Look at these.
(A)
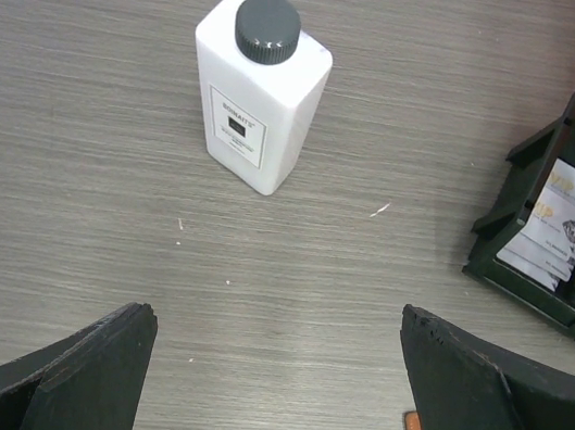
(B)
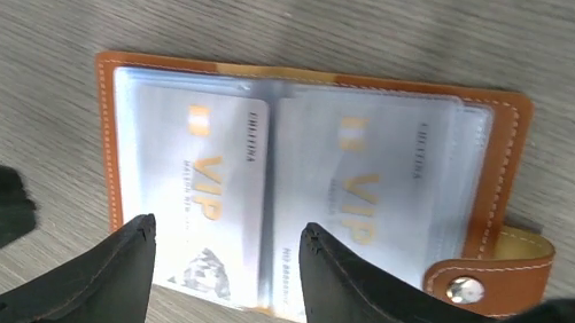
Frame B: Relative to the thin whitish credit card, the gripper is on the right.
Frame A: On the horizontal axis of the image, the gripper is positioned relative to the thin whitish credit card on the left.
